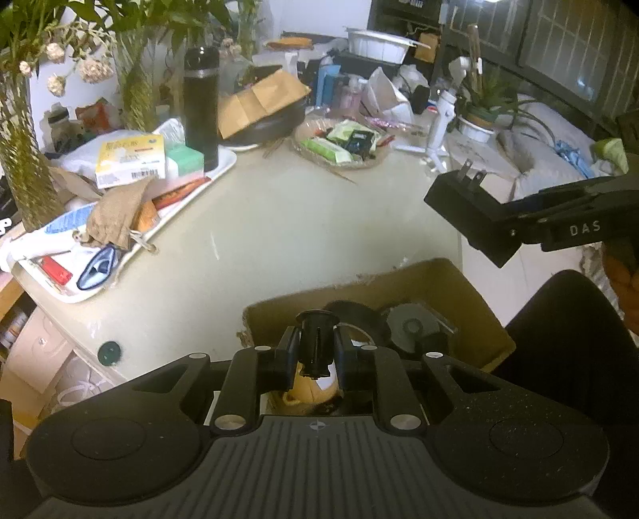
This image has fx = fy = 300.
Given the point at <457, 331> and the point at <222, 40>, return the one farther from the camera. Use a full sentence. Ranking the point at <457, 331> and the point at <222, 40> by depth, the farther comes out as the point at <222, 40>.
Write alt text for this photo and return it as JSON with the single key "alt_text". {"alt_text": "A wrist-camera view of a black gripper over an open cardboard box beside a cluttered pale table with a white tray, a black bottle and plants in glass vases."}
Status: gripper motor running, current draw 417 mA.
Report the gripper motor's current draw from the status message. 417 mA
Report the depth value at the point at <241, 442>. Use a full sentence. The estimated depth of the point at <241, 442> from the camera is 5.3cm.
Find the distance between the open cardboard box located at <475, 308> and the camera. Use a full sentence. By my estimate, the open cardboard box located at <475, 308> is 28.3cm from the camera.
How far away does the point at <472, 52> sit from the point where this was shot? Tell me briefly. The depth of the point at <472, 52> is 45.1cm.
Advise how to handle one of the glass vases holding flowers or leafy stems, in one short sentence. Grip the vase gently around its body and keep it upright so it doesn't tip or spill.
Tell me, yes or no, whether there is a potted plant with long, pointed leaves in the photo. Yes, there is.
